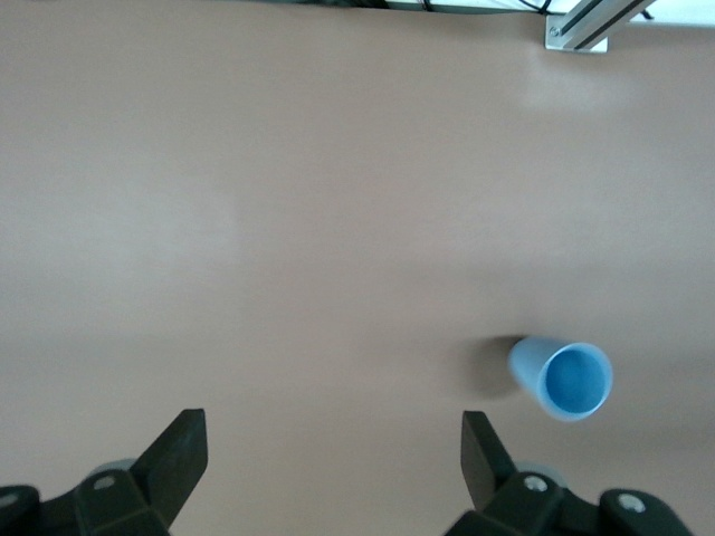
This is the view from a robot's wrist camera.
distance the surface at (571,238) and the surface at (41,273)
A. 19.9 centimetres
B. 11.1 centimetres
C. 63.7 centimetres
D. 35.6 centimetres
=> C
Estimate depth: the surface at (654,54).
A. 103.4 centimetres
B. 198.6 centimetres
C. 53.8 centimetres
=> C
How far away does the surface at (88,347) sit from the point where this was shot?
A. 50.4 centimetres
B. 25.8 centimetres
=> A
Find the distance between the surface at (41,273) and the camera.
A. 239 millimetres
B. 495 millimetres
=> B
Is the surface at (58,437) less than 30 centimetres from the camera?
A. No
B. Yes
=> A
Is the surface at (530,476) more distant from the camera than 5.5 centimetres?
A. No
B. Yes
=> B
